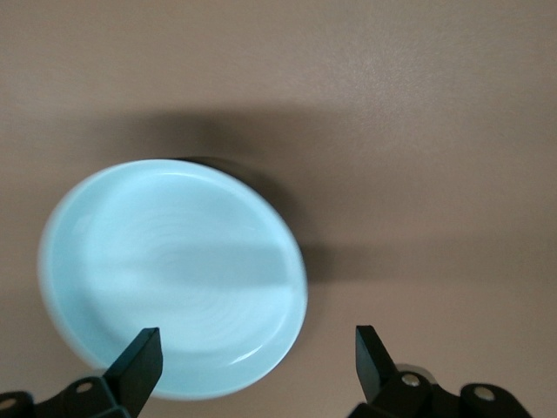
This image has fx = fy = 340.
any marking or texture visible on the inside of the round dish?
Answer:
faint concentric rings
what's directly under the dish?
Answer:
It's sitting on a plain brownish surface.
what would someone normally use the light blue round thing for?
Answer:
It's normally used for serving or holding food.
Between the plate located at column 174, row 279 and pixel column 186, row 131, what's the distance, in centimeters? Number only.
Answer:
10
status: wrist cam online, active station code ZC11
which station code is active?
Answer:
The active station code is ZC11.
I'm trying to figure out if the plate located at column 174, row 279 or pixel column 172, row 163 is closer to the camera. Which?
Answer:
pixel column 172, row 163
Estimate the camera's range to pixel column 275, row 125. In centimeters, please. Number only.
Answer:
21
